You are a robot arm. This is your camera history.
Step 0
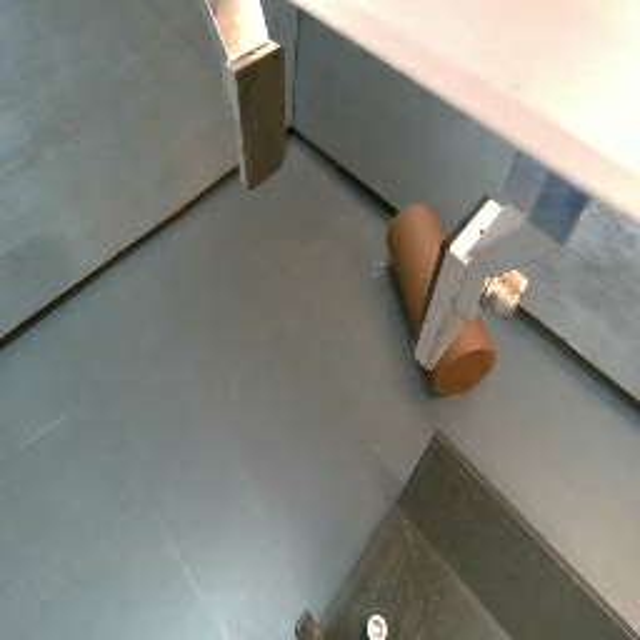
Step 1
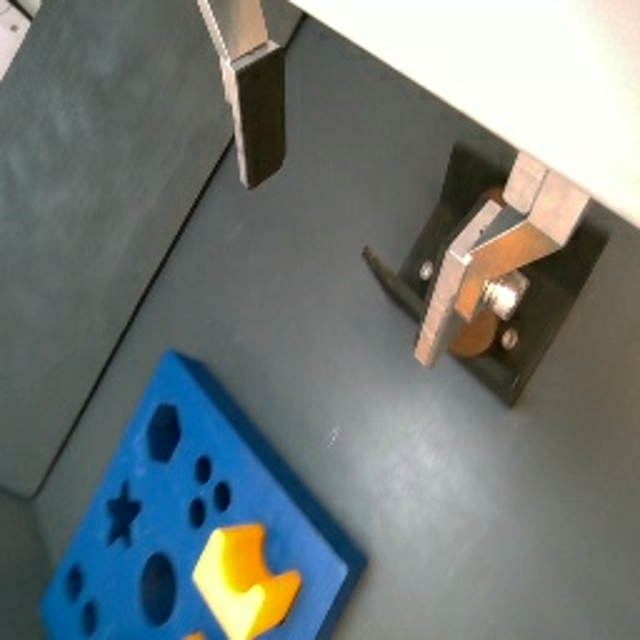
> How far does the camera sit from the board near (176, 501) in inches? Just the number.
13.3
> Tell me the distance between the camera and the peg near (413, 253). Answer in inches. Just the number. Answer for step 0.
10.8
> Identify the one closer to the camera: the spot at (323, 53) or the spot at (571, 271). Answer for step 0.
spot at (571, 271)
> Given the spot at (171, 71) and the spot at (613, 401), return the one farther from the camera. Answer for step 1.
spot at (171, 71)
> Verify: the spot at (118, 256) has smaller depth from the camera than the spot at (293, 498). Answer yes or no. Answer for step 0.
No
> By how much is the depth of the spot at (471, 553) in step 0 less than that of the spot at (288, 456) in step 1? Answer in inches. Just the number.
6.2
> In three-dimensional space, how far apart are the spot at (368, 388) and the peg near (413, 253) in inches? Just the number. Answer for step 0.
3.1
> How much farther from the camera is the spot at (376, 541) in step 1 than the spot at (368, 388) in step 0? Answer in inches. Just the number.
1.8
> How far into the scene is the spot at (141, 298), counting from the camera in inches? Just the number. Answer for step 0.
11.8
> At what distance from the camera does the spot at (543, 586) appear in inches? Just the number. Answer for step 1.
10.2
